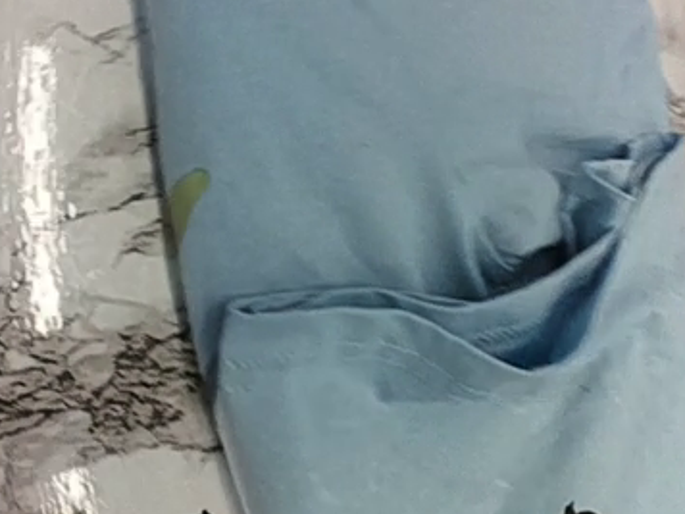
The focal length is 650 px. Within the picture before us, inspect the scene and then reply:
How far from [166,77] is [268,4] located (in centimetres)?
3.8

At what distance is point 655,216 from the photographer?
0.848 feet

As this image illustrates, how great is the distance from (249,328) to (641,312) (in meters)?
0.179

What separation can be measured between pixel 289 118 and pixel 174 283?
5.5 cm

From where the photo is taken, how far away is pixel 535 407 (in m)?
0.218

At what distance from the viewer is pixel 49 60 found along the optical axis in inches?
5.56

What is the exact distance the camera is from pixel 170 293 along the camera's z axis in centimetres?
16.2

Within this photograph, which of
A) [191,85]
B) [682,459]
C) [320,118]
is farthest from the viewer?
[682,459]

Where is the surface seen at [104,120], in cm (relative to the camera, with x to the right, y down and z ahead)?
(-5.9, -3.3, 15.0)

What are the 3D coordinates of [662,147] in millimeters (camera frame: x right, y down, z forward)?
(151, -50, 277)

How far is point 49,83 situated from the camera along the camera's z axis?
0.142m

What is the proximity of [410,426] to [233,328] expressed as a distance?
66 millimetres

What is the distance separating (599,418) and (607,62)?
15.3 centimetres

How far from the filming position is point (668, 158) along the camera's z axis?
271 mm

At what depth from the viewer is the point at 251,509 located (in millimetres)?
170

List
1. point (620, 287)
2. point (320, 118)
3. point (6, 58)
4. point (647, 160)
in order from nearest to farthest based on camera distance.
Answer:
point (6, 58) < point (320, 118) < point (620, 287) < point (647, 160)

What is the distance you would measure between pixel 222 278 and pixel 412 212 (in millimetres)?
65

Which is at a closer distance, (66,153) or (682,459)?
(66,153)

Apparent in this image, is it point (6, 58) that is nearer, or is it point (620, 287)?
point (6, 58)

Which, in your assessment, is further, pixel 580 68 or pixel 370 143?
pixel 580 68

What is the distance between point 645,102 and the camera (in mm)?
281

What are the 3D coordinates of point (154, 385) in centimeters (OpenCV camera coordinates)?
(-4.8, 3.3, 16.0)

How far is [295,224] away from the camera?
0.578ft
